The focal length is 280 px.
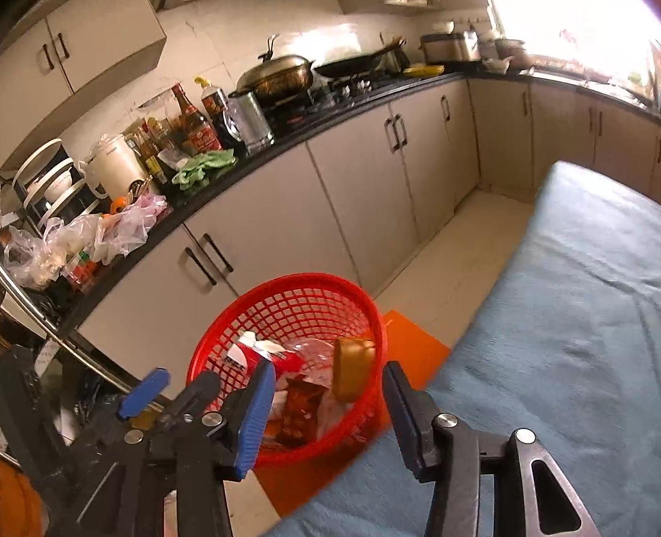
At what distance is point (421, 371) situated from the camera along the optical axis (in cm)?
35.7

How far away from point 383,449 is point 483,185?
178.6cm

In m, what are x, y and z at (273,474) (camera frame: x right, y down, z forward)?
(-0.080, 0.283, 0.294)

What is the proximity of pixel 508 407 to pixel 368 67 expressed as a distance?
4.185 feet

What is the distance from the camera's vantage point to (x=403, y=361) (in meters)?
0.379

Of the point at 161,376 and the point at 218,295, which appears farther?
the point at 218,295

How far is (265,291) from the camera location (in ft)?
1.024

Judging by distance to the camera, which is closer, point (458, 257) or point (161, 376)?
point (161, 376)

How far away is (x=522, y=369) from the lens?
0.152m

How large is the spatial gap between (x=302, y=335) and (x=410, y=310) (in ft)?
2.827

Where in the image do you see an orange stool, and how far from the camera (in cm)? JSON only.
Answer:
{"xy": [415, 344], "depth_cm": 39.3}

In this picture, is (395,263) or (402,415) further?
(395,263)

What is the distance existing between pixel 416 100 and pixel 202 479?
3.977 feet

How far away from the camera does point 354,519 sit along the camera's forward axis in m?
0.116

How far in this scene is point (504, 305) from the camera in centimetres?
19.5

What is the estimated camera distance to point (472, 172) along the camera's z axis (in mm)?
1418

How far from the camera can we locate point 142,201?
19.97 inches

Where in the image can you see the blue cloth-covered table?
[579,344]

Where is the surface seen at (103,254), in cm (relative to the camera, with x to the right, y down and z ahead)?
(-51.4, -4.7, 46.6)
